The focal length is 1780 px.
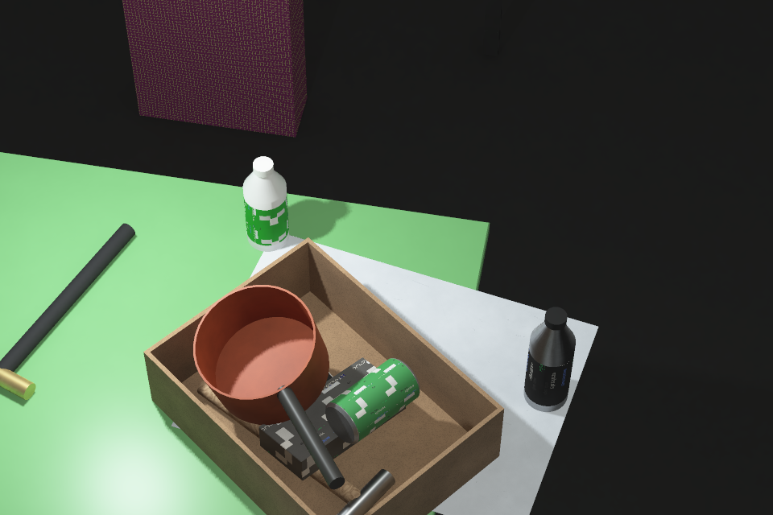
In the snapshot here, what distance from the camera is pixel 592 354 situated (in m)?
3.66

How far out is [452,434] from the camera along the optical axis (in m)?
2.50

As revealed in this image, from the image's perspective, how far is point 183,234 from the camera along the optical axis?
8.937 feet

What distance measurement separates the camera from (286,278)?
8.470 feet

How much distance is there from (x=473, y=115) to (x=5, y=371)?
1.77 meters

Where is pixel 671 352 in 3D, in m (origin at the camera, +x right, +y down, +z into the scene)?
(0.587, 0.195, 3.661)

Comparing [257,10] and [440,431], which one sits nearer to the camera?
[440,431]

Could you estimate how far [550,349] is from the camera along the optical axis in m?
2.42

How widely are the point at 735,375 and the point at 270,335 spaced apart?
4.717 feet

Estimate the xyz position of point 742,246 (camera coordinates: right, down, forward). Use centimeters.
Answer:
(76.8, -2.3, 383.4)

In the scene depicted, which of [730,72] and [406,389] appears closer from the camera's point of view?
[406,389]

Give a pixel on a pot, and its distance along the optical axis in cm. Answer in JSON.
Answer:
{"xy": [266, 363], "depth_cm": 247.2}

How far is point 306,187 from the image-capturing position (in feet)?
12.89

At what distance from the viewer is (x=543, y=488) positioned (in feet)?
11.35

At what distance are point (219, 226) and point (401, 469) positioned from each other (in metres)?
0.52

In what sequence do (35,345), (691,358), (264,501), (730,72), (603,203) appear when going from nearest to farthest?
(264,501) → (35,345) → (691,358) → (603,203) → (730,72)

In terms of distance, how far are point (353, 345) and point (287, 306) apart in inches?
6.61

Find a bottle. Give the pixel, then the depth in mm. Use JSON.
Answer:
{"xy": [266, 207], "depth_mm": 2621}

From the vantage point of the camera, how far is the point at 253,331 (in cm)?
249.9
